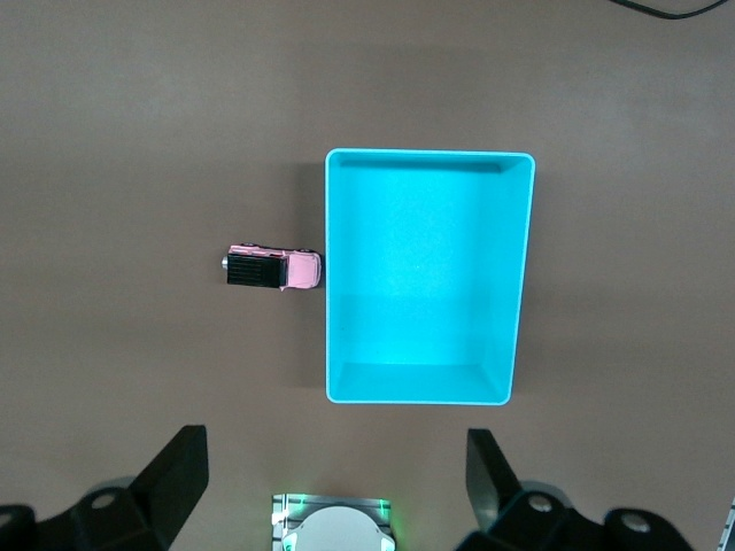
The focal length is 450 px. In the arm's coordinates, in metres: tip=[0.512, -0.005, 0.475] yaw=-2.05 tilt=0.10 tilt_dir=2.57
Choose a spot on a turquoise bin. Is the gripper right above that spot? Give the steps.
Turquoise bin: at (427, 155)
Where the gripper would land: (361, 248)
Offset right in the picture ≈ 0.080 m
Offset up in the picture ≈ 0.121 m
Picture right, in the arm's axes = (cos(yaw), sin(yaw)) = (cos(-2.05), sin(-2.05)) = (-0.461, -0.887)
Picture up, in the arm's axes = (-sin(yaw), cos(yaw)) = (0.887, -0.461)
Move = offset right × picture right + offset up × picture up = 0.080 × (-0.461, -0.887) + 0.121 × (0.887, -0.461) = (0.070, -0.127) m
Target = tip + move = (0.512, -0.005) + (0.070, -0.127) = (0.582, -0.132) m
Length of the move = √(0.070² + (-0.127)²) = 0.145 m
Lined up (within 0.02 m)? 0.145 ≥ 0.02, so no
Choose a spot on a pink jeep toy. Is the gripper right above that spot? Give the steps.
Pink jeep toy: at (272, 268)
Where the gripper would land: (361, 248)
Offset right in the picture ≈ -0.118 m
Offset up in the picture ≈ -0.018 m
Picture right, in the arm's axes = (cos(yaw), sin(yaw)) = (cos(-2.05), sin(-2.05)) = (-0.461, -0.887)
Picture up, in the arm's axes = (-sin(yaw), cos(yaw)) = (0.887, -0.461)
Move = offset right × picture right + offset up × picture up = -0.118 × (-0.461, -0.887) + (-0.018) × (0.887, -0.461) = (0.038, 0.113) m
Target = tip + move = (0.512, -0.005) + (0.038, 0.113) = (0.550, 0.108) m
Length of the move = √(0.038² + 0.113²) = 0.119 m
Lined up (within 0.02 m)? 0.119 ≥ 0.02, so no
